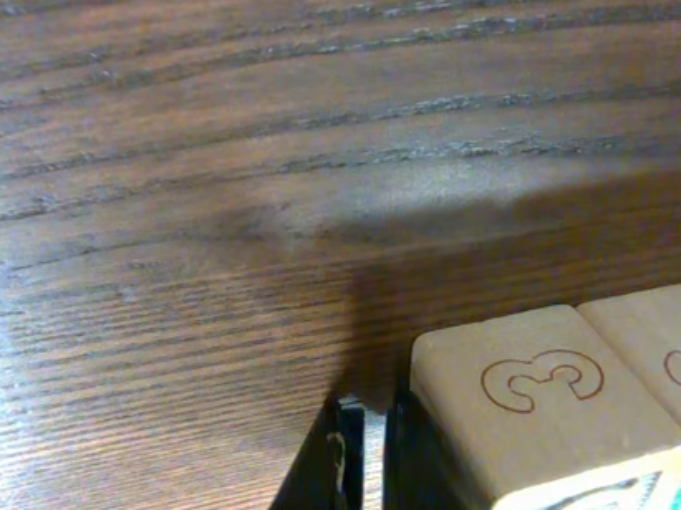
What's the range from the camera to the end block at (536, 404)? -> approximately 7.7 cm
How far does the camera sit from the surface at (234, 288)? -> approximately 7.7 cm
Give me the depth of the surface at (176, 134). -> approximately 6.3 cm
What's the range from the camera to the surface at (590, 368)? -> approximately 8.1 cm
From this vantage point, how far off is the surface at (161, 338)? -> approximately 7.9 cm
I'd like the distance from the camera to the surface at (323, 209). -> approximately 7.3 cm
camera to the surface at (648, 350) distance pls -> approximately 8.5 cm
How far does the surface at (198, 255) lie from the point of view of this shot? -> approximately 7.3 cm
